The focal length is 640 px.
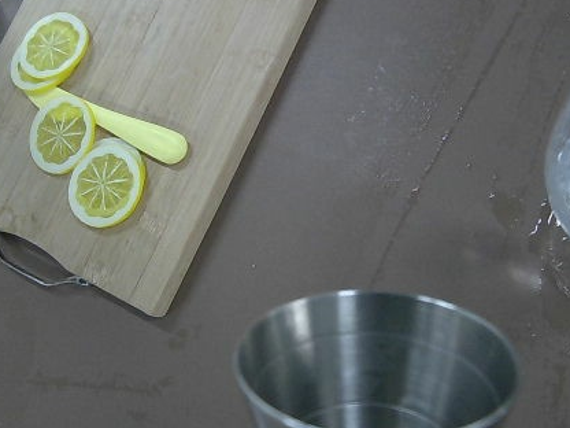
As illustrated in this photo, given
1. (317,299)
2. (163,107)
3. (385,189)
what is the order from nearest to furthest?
(317,299), (385,189), (163,107)

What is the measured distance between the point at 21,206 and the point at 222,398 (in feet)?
0.680

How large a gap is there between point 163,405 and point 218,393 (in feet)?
0.130

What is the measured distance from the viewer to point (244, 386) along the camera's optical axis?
16.5 centimetres

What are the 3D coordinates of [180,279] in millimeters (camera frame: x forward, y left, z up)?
(425, 69, -43)

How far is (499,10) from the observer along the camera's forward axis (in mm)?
398

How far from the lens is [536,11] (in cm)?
38.9

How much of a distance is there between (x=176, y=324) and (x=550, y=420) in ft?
0.770

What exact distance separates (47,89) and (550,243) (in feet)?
1.204

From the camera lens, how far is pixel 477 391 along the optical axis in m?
0.174

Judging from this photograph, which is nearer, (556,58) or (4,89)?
(556,58)

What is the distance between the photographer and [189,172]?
0.429 m

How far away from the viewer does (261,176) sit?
16.90 inches

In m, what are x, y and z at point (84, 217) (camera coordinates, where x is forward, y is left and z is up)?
(0.440, 0.136, -0.002)

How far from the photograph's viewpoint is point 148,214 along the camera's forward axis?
16.99 inches

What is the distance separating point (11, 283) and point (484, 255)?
339 mm

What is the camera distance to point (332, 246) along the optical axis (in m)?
0.399

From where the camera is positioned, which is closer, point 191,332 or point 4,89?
point 191,332

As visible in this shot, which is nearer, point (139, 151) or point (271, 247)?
point (271, 247)

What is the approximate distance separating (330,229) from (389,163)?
56 millimetres

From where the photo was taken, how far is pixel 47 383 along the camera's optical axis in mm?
449

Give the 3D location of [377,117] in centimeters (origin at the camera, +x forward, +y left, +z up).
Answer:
(41.0, -6.0, 6.2)

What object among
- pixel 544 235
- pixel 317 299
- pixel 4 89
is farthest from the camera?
pixel 4 89
